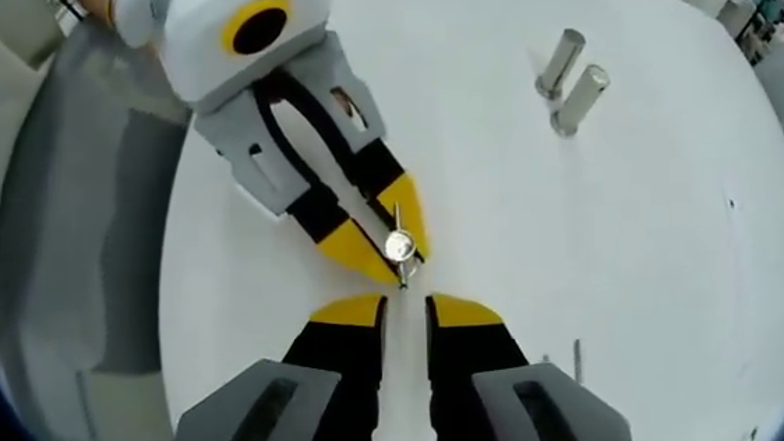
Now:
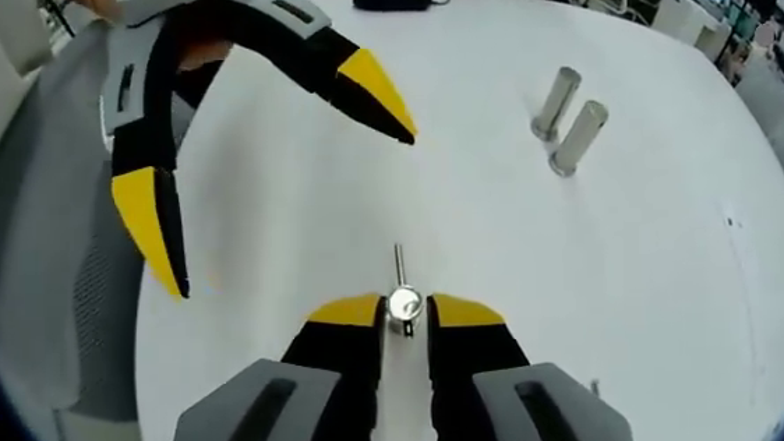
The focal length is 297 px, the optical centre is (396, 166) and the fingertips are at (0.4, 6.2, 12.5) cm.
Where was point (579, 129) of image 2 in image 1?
[580, 92]
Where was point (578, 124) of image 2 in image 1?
[579, 87]
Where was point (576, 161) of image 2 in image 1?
[578, 122]
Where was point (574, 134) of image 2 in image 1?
[575, 96]
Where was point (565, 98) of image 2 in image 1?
[569, 59]
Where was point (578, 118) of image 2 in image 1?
[579, 82]
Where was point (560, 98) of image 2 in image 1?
[564, 59]
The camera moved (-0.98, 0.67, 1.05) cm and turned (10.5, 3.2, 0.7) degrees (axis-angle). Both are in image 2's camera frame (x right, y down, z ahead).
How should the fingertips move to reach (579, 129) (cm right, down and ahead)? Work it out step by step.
Match in image 1: (580, 92)
Lens distortion: large, but it has little effect on this depth
With the camera's turn undone = (580, 92) rotated by (-10.5, -3.2, -0.7) degrees = (553, 147)
Parallax in x = 553 - 579 = -26 px
Pixels from centre = 553 - 396 = 157 px
Depth = (focal length * move right - pixels from centre * move ahead) / parallax = (297 * (-0.98) - 157 * 1.05) / (-26) = (-291.06 - 164.85) / (-26) = -455.91 / (-26) = 17.5 cm
Right of the camera ~ 12.5 cm
Down from the camera ~ -2.6 cm
From the fingertips = (right, down, depth) - fingertips = (12.5, -2.6, 17.5) - (0.4, 6.2, 12.5) = (12.1, -8.8, 5.0) cm
Is that point where the fingertips would close? no
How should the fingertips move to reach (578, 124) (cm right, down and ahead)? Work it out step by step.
Match in image 1: (579, 87)
Lens distortion: too large to triangulate
Depth by eye ~ 17.9 cm
Right of the camera ~ 12.7 cm
Down from the camera ~ -2.9 cm
From the fingertips = (right, down, depth) - fingertips = (12.7, -2.9, 17.9) - (0.4, 6.2, 12.5) = (12.3, -9.1, 5.4) cm
Is that point where the fingertips would close? no
